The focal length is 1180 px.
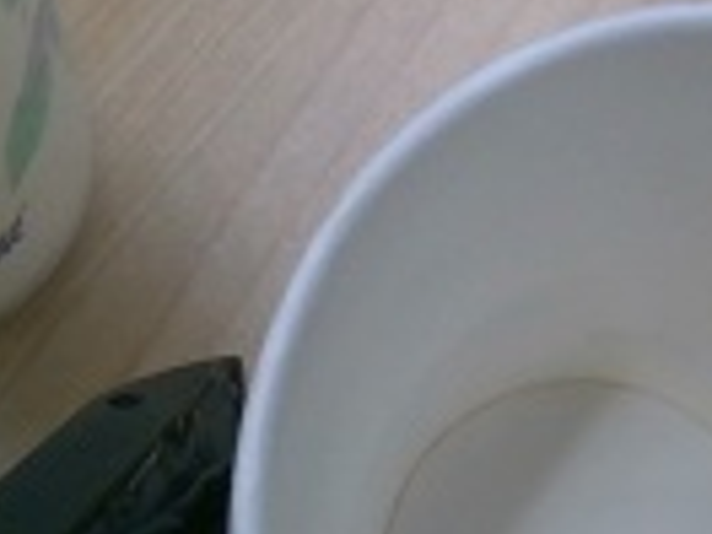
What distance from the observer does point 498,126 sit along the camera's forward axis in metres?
0.090

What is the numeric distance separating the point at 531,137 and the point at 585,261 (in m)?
0.026

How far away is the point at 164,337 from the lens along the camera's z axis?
15.9cm

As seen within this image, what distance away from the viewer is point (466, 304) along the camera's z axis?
111mm

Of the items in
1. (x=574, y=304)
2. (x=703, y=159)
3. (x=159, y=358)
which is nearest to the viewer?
(x=703, y=159)

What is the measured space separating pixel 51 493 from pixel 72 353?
0.082 metres

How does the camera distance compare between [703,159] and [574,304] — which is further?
[574,304]

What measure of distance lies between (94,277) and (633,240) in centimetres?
7.7

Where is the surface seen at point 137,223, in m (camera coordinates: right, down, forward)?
(-0.027, -0.005, 0.164)

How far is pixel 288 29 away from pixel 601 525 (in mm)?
82

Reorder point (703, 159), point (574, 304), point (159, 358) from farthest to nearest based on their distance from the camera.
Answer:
point (159, 358) → point (574, 304) → point (703, 159)

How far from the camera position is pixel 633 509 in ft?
0.461

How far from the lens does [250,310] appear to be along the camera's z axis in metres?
0.160

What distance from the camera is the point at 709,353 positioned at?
0.434ft

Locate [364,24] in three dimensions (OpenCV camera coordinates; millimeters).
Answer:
(2, -34, 173)

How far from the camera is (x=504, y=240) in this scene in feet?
0.341

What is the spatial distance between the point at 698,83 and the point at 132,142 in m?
0.094

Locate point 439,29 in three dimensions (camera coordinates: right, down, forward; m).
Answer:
(0.013, -0.034, 0.173)

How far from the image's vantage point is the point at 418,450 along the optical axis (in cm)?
13.7

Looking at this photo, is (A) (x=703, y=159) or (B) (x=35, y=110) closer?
(A) (x=703, y=159)

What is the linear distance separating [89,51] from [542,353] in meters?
0.077

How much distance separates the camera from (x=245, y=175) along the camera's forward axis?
16.6 centimetres
